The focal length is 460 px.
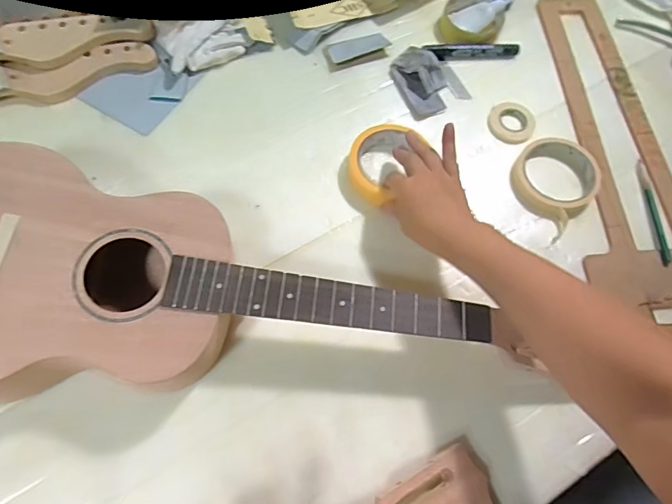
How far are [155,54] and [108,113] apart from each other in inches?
3.93

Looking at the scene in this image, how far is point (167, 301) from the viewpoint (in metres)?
0.388

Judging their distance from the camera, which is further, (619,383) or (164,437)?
(164,437)

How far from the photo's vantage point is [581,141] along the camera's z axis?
57.6 centimetres

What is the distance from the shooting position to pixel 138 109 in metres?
0.545

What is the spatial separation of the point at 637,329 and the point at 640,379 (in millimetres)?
34

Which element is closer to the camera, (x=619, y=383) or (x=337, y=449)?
(x=619, y=383)

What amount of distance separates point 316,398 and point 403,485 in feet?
0.346

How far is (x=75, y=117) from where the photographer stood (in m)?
0.532

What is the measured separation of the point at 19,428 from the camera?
40.4cm

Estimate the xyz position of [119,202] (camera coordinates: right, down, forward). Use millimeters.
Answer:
(-202, -46, 421)

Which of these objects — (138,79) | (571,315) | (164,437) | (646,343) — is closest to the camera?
(646,343)

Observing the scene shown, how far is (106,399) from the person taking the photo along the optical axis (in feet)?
1.373

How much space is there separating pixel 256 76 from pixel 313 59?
0.254ft

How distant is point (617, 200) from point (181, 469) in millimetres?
545

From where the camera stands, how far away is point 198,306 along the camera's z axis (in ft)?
1.272

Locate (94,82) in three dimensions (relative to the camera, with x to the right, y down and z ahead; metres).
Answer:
(-0.298, -0.209, 0.554)

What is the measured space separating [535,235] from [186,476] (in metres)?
0.436

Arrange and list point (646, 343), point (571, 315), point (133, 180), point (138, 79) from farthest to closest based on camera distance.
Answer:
1. point (138, 79)
2. point (133, 180)
3. point (571, 315)
4. point (646, 343)

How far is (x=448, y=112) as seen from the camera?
58.0 centimetres

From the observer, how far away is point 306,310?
0.398 m

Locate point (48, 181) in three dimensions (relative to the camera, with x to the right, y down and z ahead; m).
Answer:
(-0.266, -0.066, 0.414)
